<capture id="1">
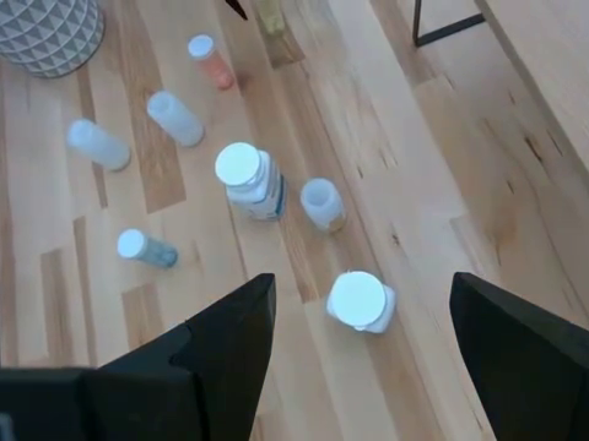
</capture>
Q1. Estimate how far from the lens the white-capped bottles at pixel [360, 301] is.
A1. 11.0 inches

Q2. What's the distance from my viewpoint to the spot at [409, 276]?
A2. 14.0 inches

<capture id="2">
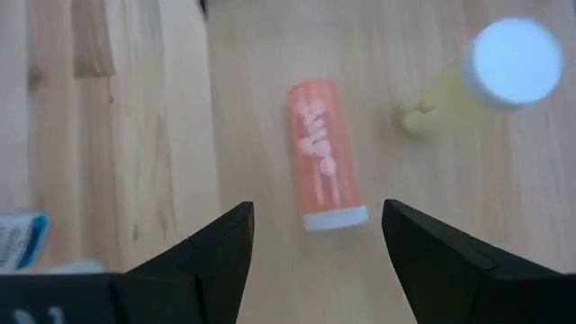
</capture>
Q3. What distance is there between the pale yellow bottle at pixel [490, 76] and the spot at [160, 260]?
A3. 4.0 inches

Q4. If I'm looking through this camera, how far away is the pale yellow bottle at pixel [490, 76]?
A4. 3.3 inches

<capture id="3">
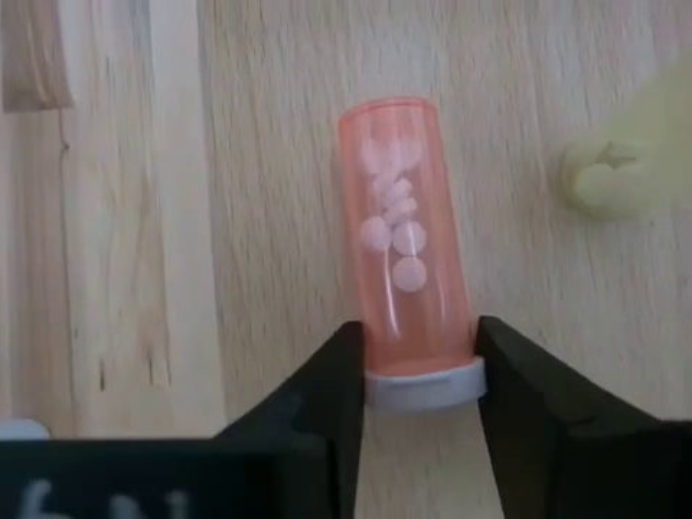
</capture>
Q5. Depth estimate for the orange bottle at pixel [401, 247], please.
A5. 3.9 inches

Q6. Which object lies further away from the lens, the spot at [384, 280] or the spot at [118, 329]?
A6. The spot at [118, 329]

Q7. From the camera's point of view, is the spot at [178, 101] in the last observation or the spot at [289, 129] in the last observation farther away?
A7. The spot at [178, 101] in the last observation

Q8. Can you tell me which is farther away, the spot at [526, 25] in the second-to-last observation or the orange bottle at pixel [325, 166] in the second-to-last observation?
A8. The orange bottle at pixel [325, 166] in the second-to-last observation

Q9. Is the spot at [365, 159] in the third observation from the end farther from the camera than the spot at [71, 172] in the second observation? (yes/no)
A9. Yes

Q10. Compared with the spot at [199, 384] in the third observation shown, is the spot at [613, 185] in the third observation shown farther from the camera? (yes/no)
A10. No

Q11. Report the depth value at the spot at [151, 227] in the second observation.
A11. 10.8 inches

